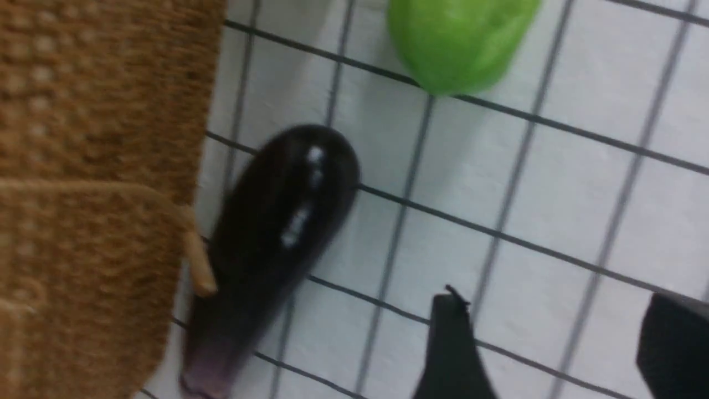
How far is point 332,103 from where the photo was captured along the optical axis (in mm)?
207

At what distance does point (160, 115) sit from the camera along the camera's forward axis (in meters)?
0.18

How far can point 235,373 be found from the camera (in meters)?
0.22

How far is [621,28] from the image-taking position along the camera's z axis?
176 mm

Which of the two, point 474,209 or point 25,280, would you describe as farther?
point 474,209

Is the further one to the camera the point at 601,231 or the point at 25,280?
the point at 601,231

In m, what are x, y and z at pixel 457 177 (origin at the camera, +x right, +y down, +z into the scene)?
(0.040, -0.012, 0.201)

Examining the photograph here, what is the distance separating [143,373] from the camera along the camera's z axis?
236 mm

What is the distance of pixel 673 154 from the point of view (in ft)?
0.59

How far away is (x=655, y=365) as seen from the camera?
0.10m

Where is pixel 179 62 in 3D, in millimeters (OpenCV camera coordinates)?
(-65, -52, 182)

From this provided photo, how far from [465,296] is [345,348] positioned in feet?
0.20

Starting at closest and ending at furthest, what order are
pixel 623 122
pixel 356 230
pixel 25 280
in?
pixel 25 280 < pixel 623 122 < pixel 356 230

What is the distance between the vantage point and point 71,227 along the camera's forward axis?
6.10 inches

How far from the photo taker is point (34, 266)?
5.80 inches

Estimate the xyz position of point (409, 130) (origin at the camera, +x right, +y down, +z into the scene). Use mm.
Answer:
(21, -30, 202)

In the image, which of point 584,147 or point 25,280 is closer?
point 25,280

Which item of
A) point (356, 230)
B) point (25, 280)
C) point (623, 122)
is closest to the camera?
point (25, 280)

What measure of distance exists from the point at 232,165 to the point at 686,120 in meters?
0.18

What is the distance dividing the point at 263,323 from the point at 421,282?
68 millimetres

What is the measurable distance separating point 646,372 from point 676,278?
99 mm

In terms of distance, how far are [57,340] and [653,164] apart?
216 millimetres

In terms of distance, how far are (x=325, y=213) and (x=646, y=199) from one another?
118 millimetres
